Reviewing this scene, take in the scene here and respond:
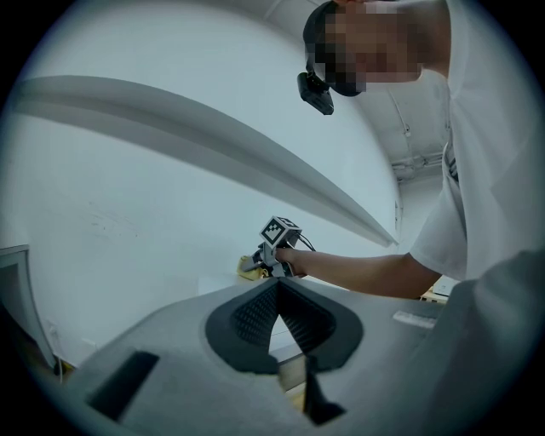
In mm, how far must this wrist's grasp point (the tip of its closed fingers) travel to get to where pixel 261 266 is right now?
244

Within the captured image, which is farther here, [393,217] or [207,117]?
[393,217]

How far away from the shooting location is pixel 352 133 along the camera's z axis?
0.92 meters

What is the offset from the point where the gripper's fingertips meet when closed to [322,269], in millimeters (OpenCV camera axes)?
(98, 63, 153)

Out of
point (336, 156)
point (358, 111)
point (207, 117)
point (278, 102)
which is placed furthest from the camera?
point (358, 111)

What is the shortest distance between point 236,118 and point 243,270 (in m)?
0.50

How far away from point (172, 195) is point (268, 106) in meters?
0.54

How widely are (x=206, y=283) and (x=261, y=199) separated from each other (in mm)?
430

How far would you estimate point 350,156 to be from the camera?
827mm

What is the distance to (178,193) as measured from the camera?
1.380 feet

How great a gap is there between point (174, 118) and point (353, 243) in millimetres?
1554

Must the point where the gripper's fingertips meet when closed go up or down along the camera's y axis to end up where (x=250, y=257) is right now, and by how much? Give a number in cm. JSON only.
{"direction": "down", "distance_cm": 5.7}

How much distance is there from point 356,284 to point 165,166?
701 mm

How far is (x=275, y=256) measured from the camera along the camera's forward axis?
29.5 centimetres

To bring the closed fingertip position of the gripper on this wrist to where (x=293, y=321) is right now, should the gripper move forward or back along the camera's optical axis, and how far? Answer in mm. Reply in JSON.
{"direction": "back", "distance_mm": 26}

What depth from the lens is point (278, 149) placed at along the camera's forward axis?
50.4cm

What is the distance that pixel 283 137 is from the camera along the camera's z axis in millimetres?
487

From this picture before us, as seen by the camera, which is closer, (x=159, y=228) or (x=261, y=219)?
(x=159, y=228)

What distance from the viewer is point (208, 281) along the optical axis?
30.2 centimetres

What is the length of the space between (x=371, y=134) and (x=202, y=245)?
225.4cm

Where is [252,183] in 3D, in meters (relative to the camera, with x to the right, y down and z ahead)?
(-0.103, -0.160, 0.591)

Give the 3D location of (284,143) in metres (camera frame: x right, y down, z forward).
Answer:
(0.044, -0.306, 0.488)

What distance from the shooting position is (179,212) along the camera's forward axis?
16.56 inches

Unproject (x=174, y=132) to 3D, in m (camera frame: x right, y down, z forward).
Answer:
(-0.420, -0.357, 0.399)

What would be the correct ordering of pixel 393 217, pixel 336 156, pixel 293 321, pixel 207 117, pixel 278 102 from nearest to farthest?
pixel 293 321
pixel 207 117
pixel 278 102
pixel 336 156
pixel 393 217

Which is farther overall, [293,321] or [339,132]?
[339,132]

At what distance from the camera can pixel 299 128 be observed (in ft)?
1.77
